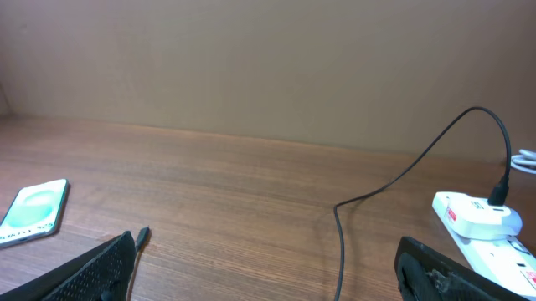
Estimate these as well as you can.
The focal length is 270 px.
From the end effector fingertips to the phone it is 17 in.
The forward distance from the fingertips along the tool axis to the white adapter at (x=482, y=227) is 7 in.
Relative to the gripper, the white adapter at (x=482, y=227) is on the right.
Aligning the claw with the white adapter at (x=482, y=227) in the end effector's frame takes 10 in to the right and 5 in down.
